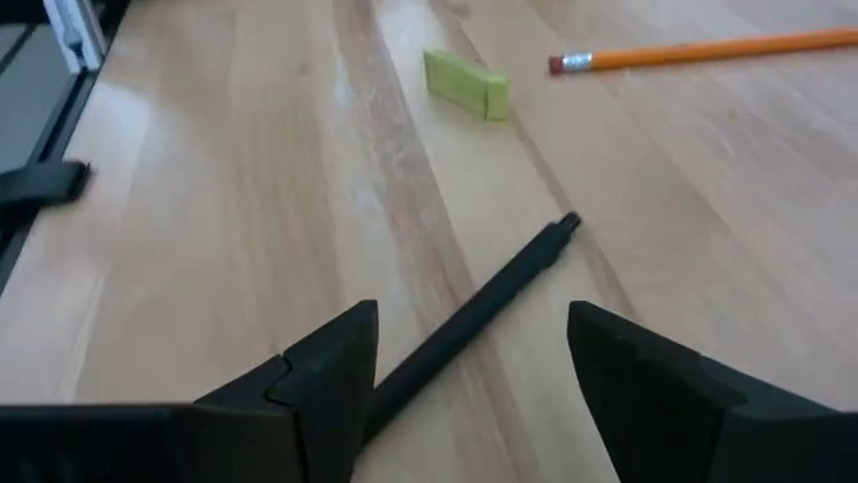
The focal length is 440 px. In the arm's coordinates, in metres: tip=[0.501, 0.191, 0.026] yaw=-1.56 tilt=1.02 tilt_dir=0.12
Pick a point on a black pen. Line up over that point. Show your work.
Black pen: pixel (510, 283)
Going straight down, the gripper lands at: (482, 366)
Offset right in the image ≈ 0.011 m
Offset up in the image ≈ 0.025 m
Image right, in the arm's axes = (cos(yaw), sin(yaw)) = (cos(-1.56), sin(-1.56)) = (0.011, -1.000)
Image up, in the arm's axes = (-sin(yaw), cos(yaw)) = (1.000, 0.011)
Move = offset right × image right + offset up × image up = 0.011 × (0.011, -1.000) + 0.025 × (1.000, 0.011) = (0.025, -0.011) m
Goal = tip + move = (0.501, 0.191) + (0.025, -0.011) = (0.526, 0.180) m
Distance to move = √(0.025² + (-0.011)²) = 0.027 m
Lined up already (within 0.02 m)? 0.027 ≥ 0.02, so no
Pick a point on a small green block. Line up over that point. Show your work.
Small green block: pixel (468, 81)
Going straight down, the gripper lands at: (482, 366)
Offset right in the image ≈ 0.003 m
Offset up in the image ≈ 0.128 m
Image right, in the arm's axes = (cos(yaw), sin(yaw)) = (cos(-1.56), sin(-1.56)) = (0.011, -1.000)
Image up, in the arm's axes = (-sin(yaw), cos(yaw)) = (1.000, 0.011)
Move = offset right × image right + offset up × image up = 0.003 × (0.011, -1.000) + 0.128 × (1.000, 0.011) = (0.128, -0.002) m
Goal = tip + move = (0.501, 0.191) + (0.128, -0.002) = (0.629, 0.189) m
Distance to move = √(0.128² + (-0.002)²) = 0.128 m
Lined up already (within 0.02 m)? 0.128 ≥ 0.02, so no
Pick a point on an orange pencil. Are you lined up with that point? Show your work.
Orange pencil: pixel (697, 52)
Going straight down, the gripper lands at: (482, 366)
Offset right in the image ≈ 0.115 m
Offset up in the image ≈ 0.151 m
Image right, in the arm's axes = (cos(yaw), sin(yaw)) = (cos(-1.56), sin(-1.56)) = (0.011, -1.000)
Image up, in the arm's axes = (-sin(yaw), cos(yaw)) = (1.000, 0.011)
Move = offset right × image right + offset up × image up = 0.115 × (0.011, -1.000) + 0.151 × (1.000, 0.011) = (0.152, -0.113) m
Goal = tip + move = (0.501, 0.191) + (0.152, -0.113) = (0.653, 0.078) m
Distance to move = √(0.152² + (-0.113)²) = 0.189 m
Lined up (within 0.02 m)? 0.189 ≥ 0.02, so no
